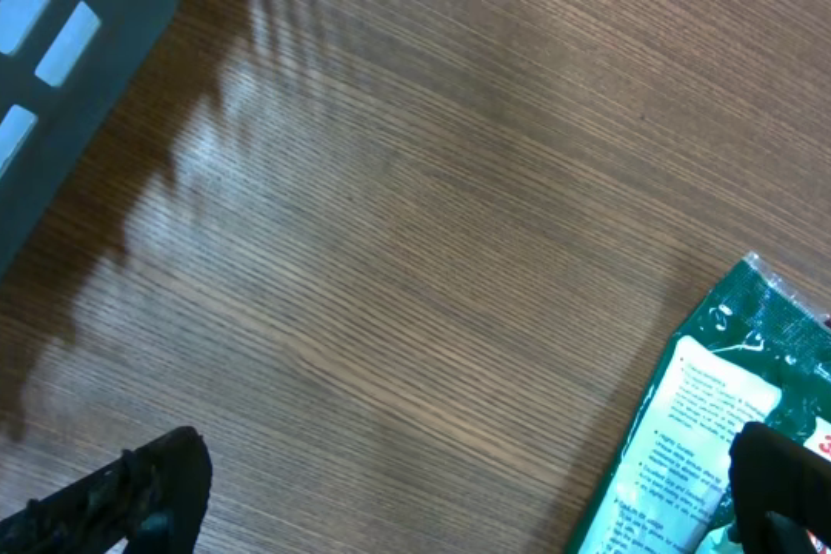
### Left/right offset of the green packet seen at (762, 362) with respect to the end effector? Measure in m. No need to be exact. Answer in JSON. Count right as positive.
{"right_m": 0.13}

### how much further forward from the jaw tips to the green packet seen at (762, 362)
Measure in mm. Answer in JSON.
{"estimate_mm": 117}

